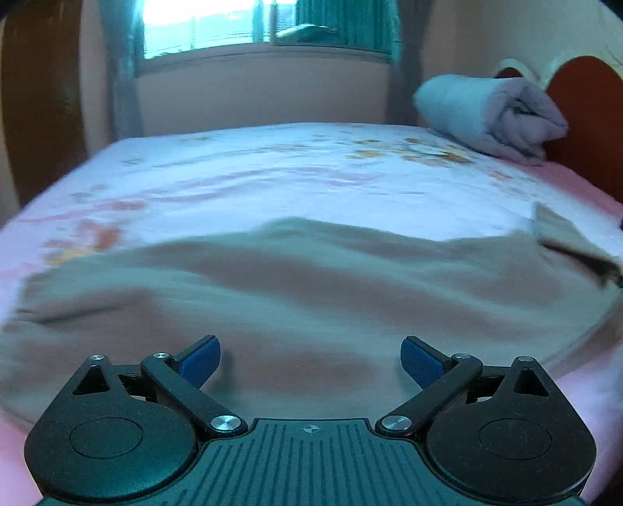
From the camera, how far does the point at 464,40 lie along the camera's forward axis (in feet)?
4.106

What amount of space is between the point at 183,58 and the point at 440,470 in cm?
180.5

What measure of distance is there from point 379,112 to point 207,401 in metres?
1.894

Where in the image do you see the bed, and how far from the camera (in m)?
[273,167], 0.521 m

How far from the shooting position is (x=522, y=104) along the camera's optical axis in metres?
0.719

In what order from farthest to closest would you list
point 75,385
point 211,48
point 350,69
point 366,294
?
point 350,69 → point 211,48 → point 366,294 → point 75,385

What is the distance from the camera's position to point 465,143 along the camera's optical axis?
922mm

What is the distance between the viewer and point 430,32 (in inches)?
51.26

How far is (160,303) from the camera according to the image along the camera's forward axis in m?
0.199

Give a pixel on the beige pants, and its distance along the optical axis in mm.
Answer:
(312,279), 235 mm

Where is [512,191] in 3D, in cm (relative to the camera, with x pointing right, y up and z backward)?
(43.5, 16.7, -50.8)

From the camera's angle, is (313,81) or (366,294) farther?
(313,81)

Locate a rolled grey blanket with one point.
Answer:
(495, 113)

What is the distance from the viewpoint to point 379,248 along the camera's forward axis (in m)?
0.275

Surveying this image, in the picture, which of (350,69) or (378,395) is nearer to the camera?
(378,395)

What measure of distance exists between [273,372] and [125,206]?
0.401m

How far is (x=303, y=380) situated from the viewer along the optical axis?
0.160 m

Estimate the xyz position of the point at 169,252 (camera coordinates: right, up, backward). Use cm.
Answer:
(-13.7, 1.6, -25.8)

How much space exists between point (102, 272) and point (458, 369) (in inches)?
11.41

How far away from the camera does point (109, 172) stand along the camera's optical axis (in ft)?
1.985
